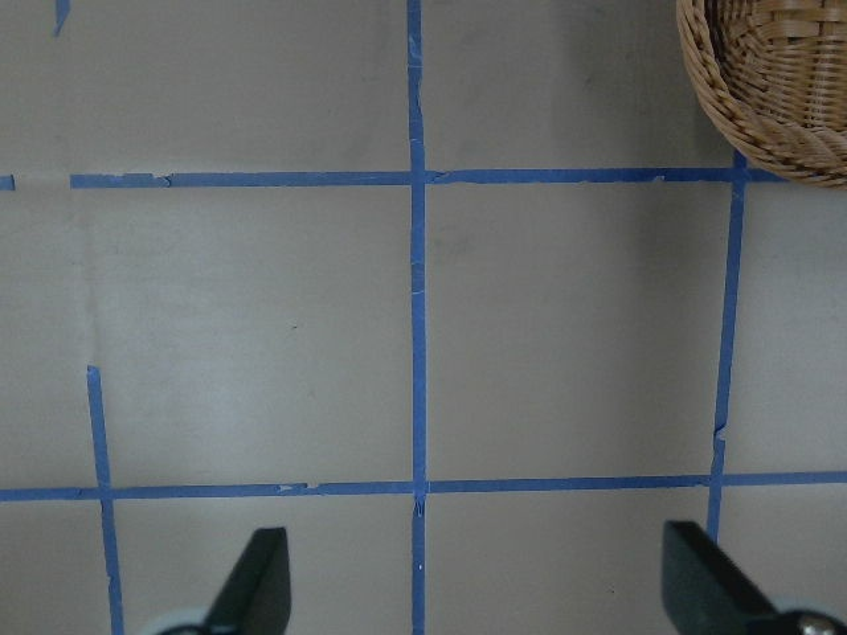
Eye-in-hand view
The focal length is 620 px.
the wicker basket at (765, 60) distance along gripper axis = 29.1 centimeters
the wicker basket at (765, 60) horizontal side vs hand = right
